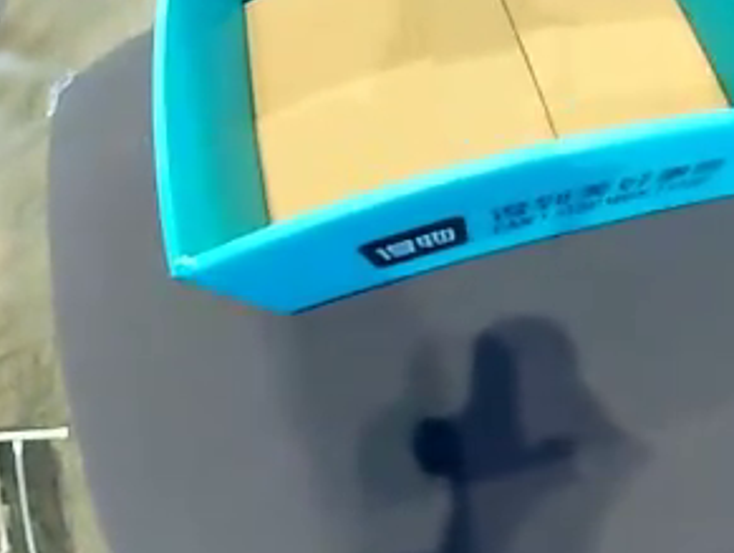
how far is point (480, 193) from point (422, 193) in real life Answer: 3.1 cm
What depth would a depth sensor at the camera report for point (523, 225)? Answer: 30.3 cm
Depth estimate for point (523, 92), please. Answer: 36.4 cm
Work out how much farther point (124, 483) lies from the camera than point (480, 193) does. Answer: 15.1 cm
